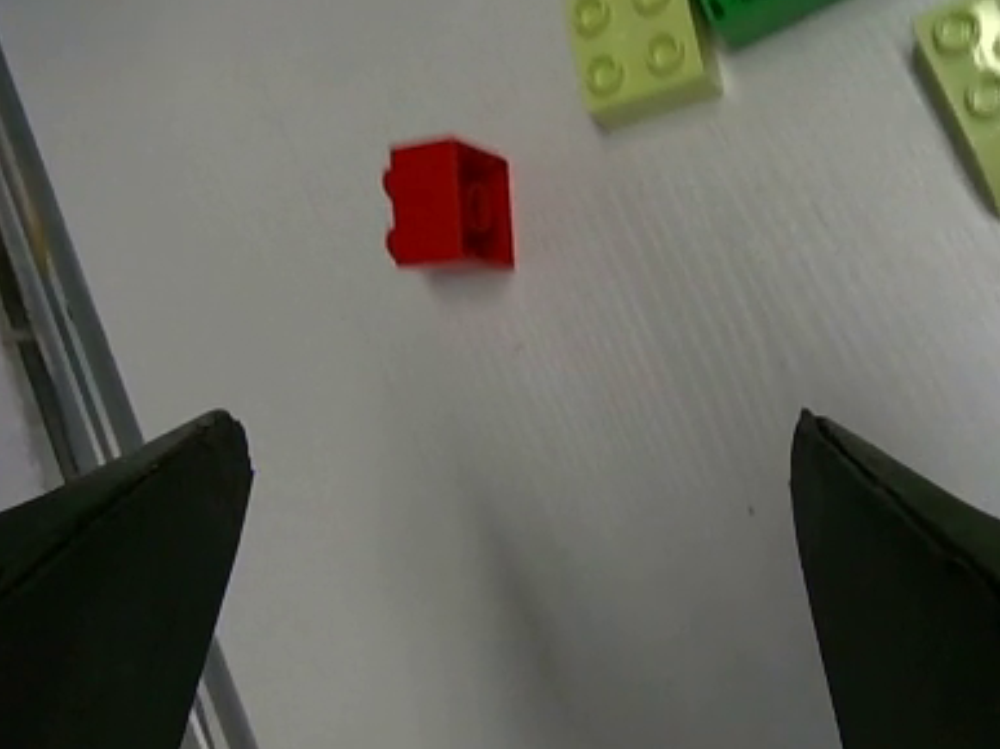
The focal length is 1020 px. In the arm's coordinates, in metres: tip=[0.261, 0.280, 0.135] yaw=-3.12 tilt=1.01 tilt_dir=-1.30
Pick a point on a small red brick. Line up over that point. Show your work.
Small red brick: at (448, 202)
Where the gripper would land: (711, 424)
Error right in the image ≈ -0.059 m
Error up in the image ≈ 0.055 m
Image right, in the arm's axes = (cos(yaw), sin(yaw)) = (cos(-3.12), sin(-3.12)) = (-1.000, -0.022)
Image up, in the arm's axes = (-sin(yaw), cos(yaw)) = (0.022, -1.000)
Move = error right × image right + error up × image up = -0.059 × (-1.000, -0.022) + 0.055 × (0.022, -1.000) = (0.060, -0.054) m
Target = tip + move = (0.261, 0.280) + (0.060, -0.054) = (0.321, 0.226) m
Distance to move = √(0.060² + (-0.054)²) = 0.081 m
Lined up already (within 0.02 m)? 0.081 ≥ 0.02, so no
